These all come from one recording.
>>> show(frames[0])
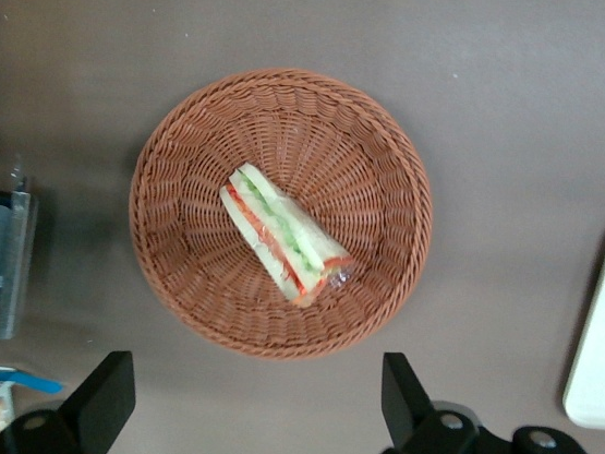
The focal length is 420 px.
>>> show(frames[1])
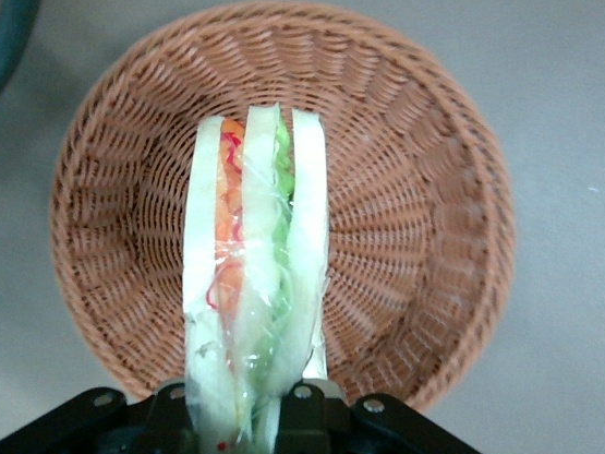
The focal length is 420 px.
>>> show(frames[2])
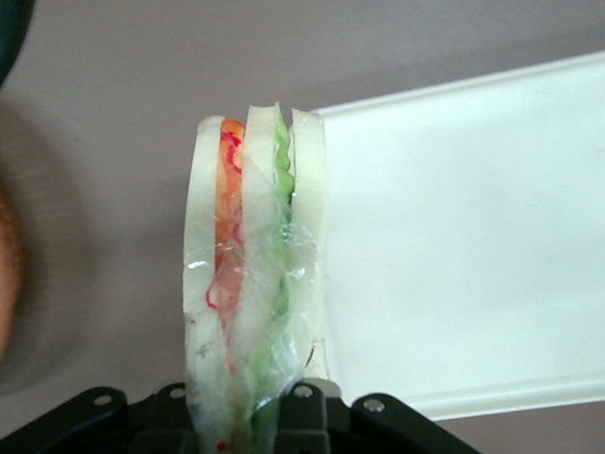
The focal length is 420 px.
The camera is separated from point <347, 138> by 314 millimeters.
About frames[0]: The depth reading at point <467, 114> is 425 millimeters.
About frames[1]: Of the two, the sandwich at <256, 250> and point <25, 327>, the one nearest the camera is the sandwich at <256, 250>.
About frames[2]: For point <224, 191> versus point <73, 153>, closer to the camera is point <224, 191>.
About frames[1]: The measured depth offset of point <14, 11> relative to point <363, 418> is 190 millimeters.
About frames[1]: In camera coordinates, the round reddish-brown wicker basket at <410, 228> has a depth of 295 millimeters.
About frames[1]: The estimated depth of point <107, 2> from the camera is 290 millimeters.
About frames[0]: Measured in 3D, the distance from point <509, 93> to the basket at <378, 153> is 145 millimeters.
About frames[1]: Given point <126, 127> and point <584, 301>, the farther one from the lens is point <584, 301>.
